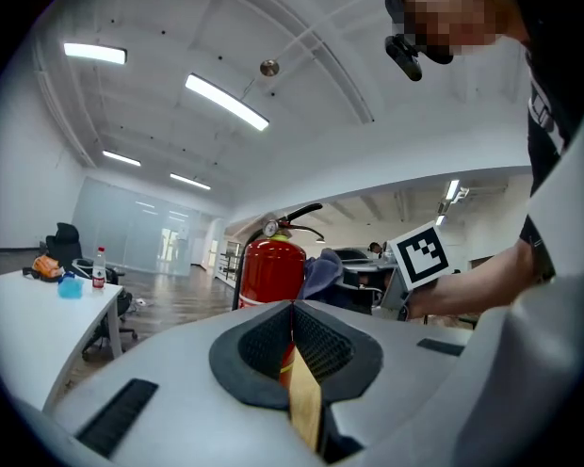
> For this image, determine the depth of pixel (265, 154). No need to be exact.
approximately 3.53 metres
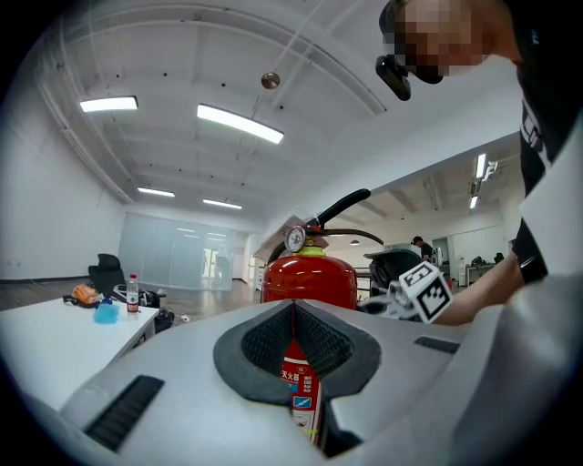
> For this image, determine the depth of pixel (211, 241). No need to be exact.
approximately 4.80 metres
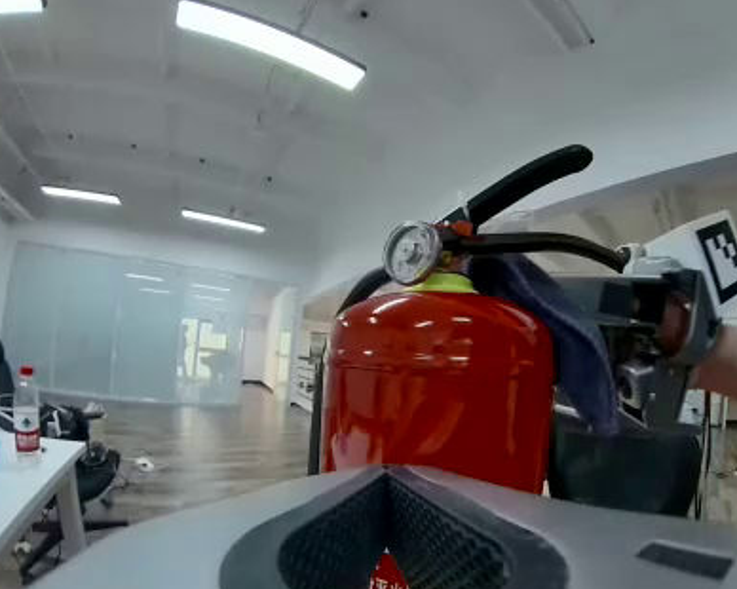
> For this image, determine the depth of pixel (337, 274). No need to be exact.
approximately 4.61 metres
